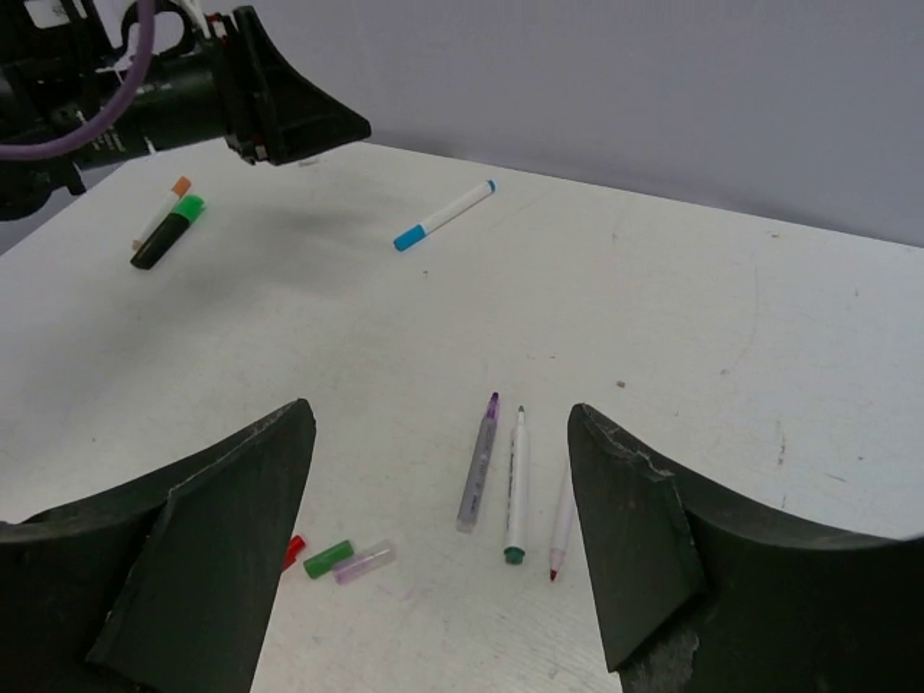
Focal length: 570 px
I'd like the distance from the camera to the pale lilac cap located at (365, 563).
Estimated at 35.6 cm.
What is the forward (approach-axis) distance from the jaw tips to the green cap located at (328, 558)?
4.4 cm ahead.
How far to the side of the end effector does the green cap located at (328, 558) lie?
It comes to 7.9 cm left.
Which way should I jog the tool to line it up with the pale lilac cap located at (365, 563), left or right?
Hmm, left.
